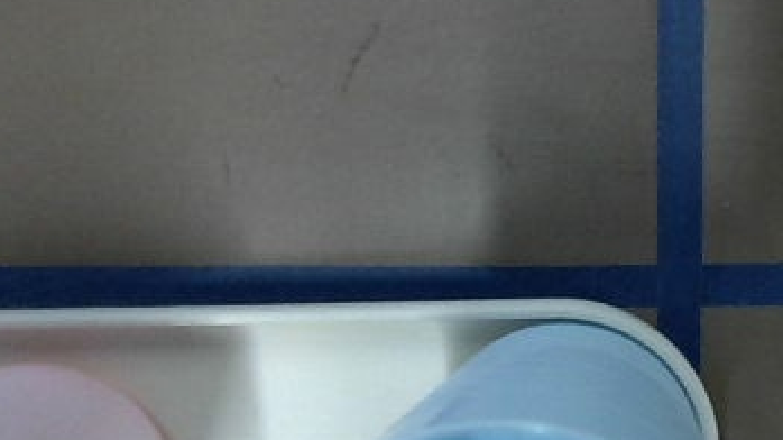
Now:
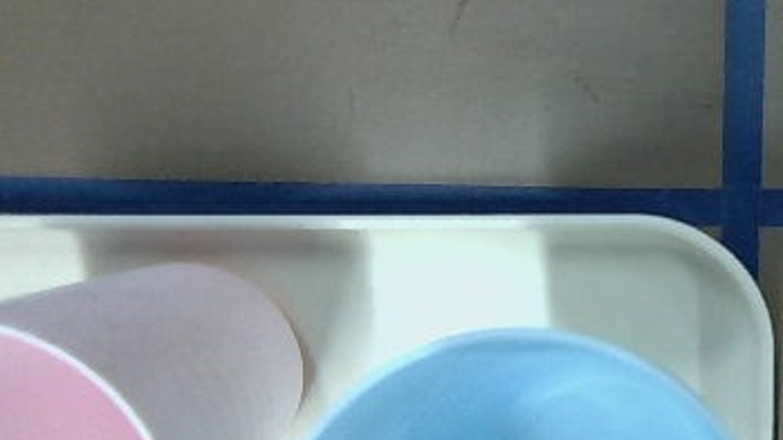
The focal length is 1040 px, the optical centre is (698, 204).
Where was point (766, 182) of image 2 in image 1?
[707, 258]
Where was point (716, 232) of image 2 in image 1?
[651, 315]
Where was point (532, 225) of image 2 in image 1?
[438, 315]
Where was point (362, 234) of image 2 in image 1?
[243, 328]
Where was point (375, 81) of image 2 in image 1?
[255, 151]
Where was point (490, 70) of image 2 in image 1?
[388, 136]
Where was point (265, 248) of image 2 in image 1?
[130, 344]
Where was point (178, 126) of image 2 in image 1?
[24, 205]
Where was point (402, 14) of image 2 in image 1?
[285, 73]
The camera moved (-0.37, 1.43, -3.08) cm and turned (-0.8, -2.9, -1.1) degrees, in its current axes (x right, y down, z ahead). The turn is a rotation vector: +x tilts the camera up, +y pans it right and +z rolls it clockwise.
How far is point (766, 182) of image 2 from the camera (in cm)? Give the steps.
Same point in image 1: (707, 258)
Lens distortion: small
Corrected for the turn = (707, 258) rotated by (0.8, 2.9, 1.1) degrees = (759, 244)
Shift in y = 244 - 182 = 62 px
Pixels from centre = 244 - 204 = 40 px
Depth = (focal length * move down - pixels from centre * move ahead) / shift = (1040 * 1.43 - 40 * (-3.08)) / 62 = (1487.2 - (-123.2)) / 62 = 1610.4 / 62 = 26.0 cm
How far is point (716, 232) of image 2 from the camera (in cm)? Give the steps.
Same point in image 1: (651, 315)
Lens distortion: small
Corrected for the turn = (651, 315) rotated by (0.8, 2.9, 1.1) degrees = (702, 300)
Shift in y = 300 - 232 = 68 px
Pixels from centre = 300 - 204 = 96 px
Depth = (focal length * move down - pixels from centre * move ahead) / shift = (1040 * 1.43 - 96 * (-3.08)) / 68 = (1487.2 - (-295.68)) / 68 = 1782.88 / 68 = 26.2 cm
